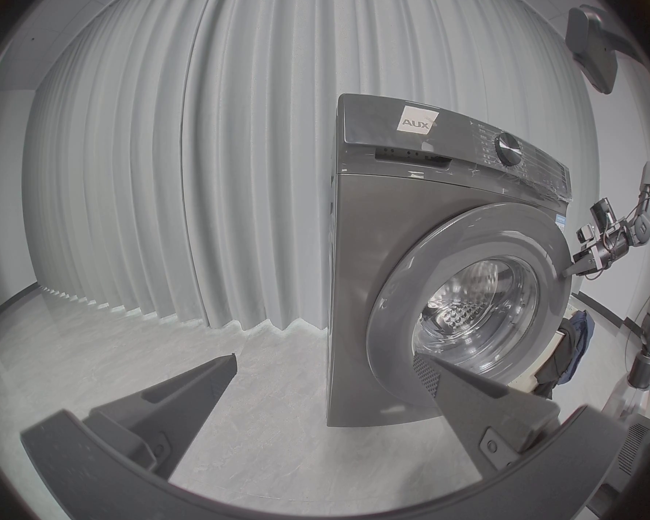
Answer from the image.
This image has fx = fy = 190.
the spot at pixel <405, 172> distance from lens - 10 in.
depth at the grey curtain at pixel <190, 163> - 25 in.
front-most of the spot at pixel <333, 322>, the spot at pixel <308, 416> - The spot at pixel <333, 322>.
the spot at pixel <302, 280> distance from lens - 35 in.
